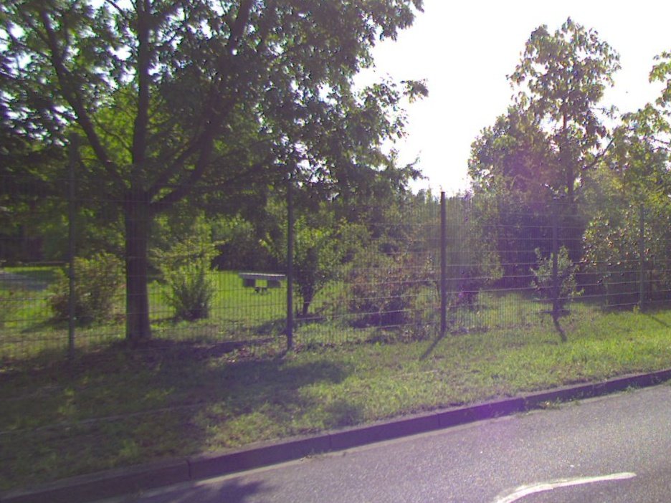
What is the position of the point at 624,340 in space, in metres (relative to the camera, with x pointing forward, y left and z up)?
(8.68, -3.69, -1.11)

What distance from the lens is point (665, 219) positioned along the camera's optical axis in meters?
16.6

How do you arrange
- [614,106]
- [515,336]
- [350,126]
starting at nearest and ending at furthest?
[350,126] → [515,336] → [614,106]

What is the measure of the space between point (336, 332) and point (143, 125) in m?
3.88

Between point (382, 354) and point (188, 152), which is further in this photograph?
point (188, 152)

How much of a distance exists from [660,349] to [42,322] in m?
10.1

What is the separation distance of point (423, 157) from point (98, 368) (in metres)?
24.7

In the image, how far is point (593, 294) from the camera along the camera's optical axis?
1717 centimetres

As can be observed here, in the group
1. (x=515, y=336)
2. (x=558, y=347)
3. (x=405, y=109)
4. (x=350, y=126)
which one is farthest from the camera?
(x=405, y=109)

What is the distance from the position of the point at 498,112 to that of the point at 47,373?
29.5m

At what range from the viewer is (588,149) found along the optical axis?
2763 centimetres

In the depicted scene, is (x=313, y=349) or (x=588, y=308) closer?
(x=313, y=349)

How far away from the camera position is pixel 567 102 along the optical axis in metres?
26.9

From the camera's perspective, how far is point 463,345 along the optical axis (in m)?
9.26

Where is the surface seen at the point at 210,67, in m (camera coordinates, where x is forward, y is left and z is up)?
(8.05, 1.32, 1.92)

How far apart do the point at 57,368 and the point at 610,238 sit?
11910 millimetres

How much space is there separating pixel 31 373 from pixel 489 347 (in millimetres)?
5248

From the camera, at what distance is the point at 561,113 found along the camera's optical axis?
2877 cm

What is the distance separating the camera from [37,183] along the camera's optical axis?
8601 mm

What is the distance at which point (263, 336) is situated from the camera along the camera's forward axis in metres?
10.5

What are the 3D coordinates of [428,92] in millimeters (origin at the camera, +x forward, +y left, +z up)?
(9852, -1303, 2150)

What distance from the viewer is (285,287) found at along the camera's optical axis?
11.3 m

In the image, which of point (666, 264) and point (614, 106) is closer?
point (666, 264)
